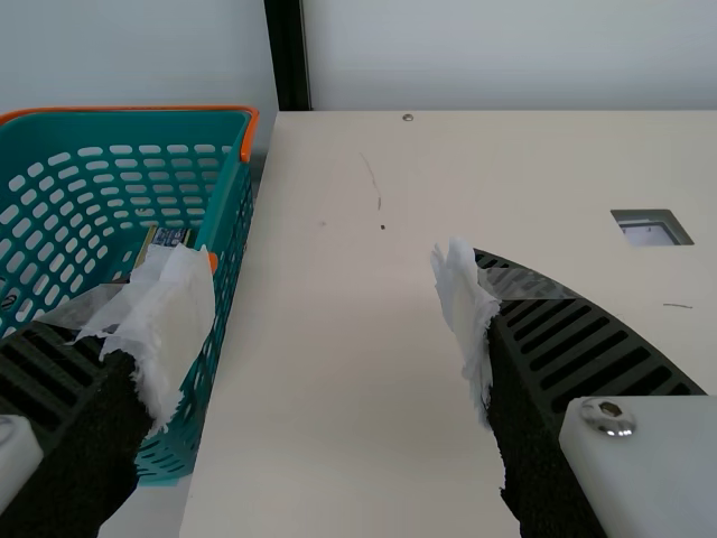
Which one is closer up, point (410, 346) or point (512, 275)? point (512, 275)
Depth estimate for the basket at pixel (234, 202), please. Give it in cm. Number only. 37.3
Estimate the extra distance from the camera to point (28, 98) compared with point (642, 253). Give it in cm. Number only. 20.8
